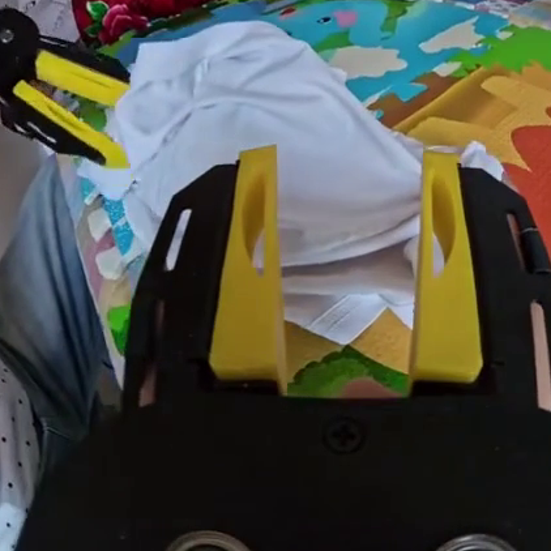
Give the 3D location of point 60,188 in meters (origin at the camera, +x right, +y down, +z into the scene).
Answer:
(-0.465, -0.151, 0.718)

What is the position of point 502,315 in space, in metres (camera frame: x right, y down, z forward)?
(0.044, 0.011, 0.067)

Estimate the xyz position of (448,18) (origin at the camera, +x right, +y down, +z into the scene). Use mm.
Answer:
(351, -510, 562)

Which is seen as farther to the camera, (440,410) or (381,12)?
(381,12)

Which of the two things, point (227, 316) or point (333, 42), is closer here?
point (227, 316)

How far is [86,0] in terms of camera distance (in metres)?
0.78

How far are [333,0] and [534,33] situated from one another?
0.51 meters

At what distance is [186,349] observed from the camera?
2.89 inches

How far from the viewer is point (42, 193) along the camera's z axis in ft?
2.37

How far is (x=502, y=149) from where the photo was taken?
1.106 ft

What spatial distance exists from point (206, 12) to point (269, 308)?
3.545 ft

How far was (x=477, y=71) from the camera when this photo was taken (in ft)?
1.43

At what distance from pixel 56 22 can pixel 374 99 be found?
959mm

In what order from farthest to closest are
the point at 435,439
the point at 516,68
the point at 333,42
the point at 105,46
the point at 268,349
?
1. the point at 105,46
2. the point at 333,42
3. the point at 516,68
4. the point at 268,349
5. the point at 435,439

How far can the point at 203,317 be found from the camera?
0.252 ft

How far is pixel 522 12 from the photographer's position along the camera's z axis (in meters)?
0.53

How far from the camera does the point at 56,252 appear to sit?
68.5 cm

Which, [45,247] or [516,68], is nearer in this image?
[516,68]

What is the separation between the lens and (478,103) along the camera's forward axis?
0.39 metres

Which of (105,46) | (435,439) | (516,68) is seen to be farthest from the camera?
(105,46)

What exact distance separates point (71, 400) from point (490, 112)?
2.707 ft

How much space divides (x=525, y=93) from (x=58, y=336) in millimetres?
873

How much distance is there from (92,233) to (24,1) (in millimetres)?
1036
